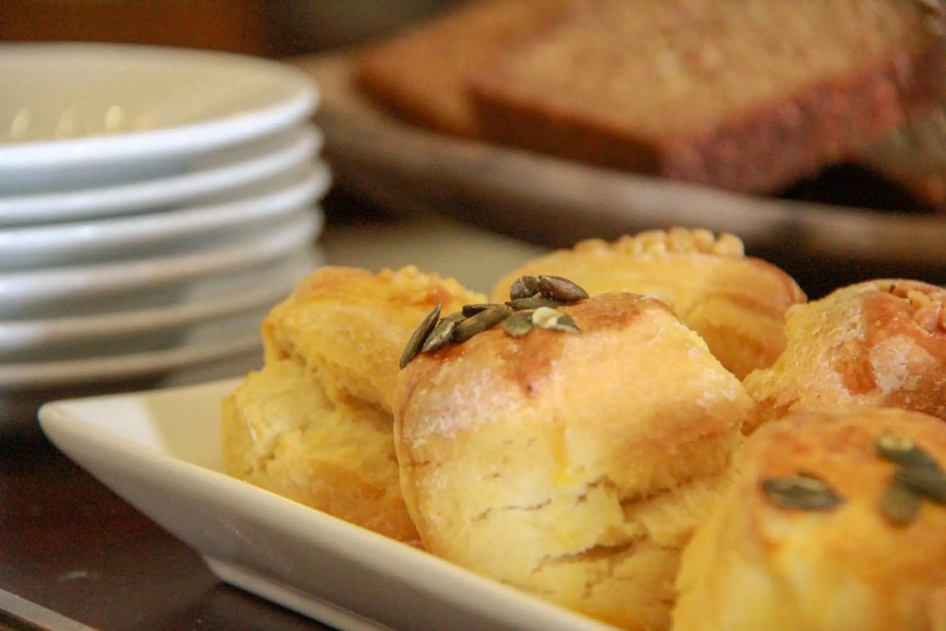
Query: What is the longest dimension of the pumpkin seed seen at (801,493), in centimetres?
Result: 1.2 centimeters
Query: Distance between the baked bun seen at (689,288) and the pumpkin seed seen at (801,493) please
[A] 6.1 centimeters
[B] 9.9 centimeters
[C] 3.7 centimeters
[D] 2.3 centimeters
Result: [B] 9.9 centimeters
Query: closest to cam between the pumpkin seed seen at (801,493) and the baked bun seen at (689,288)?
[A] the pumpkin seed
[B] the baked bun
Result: [A] the pumpkin seed
